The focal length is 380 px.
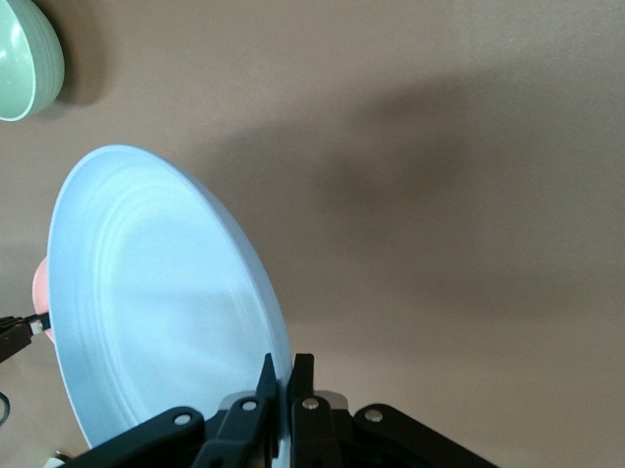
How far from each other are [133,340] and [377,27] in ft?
0.900

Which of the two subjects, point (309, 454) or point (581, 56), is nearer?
point (309, 454)

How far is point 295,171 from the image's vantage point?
35.6cm

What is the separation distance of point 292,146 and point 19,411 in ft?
3.033

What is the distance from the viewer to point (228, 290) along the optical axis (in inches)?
7.37

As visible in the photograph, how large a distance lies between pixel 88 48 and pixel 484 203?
0.419 m

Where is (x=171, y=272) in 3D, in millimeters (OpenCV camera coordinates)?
(-76, 21, 205)

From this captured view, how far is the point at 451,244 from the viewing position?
322 mm

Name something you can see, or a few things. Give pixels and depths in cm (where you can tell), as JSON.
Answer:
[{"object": "mint-green bowl", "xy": [21, 57]}, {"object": "pale blue plate", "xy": [155, 312], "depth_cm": 22.0}]

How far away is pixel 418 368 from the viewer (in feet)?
1.263

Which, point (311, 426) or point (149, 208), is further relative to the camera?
point (149, 208)

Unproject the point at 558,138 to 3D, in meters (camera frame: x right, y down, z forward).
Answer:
(0.171, -0.067, 0.262)

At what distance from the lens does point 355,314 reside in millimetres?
391

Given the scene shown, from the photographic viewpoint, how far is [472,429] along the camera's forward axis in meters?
0.388

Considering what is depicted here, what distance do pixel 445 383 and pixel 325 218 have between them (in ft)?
0.674

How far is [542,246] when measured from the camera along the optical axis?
292 mm

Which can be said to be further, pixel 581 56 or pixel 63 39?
pixel 63 39

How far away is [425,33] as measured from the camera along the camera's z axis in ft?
0.886
